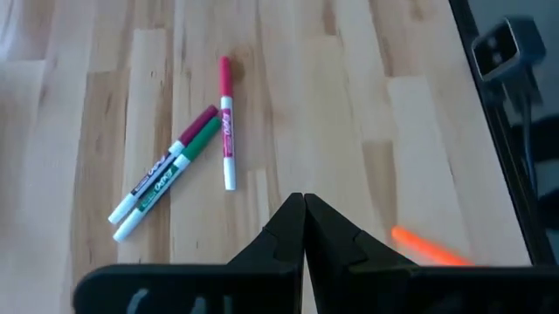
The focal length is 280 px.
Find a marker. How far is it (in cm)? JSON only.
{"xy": [125, 206], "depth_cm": 24.4}
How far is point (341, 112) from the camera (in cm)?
28.3
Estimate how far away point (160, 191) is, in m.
0.25
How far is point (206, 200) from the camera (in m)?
0.26
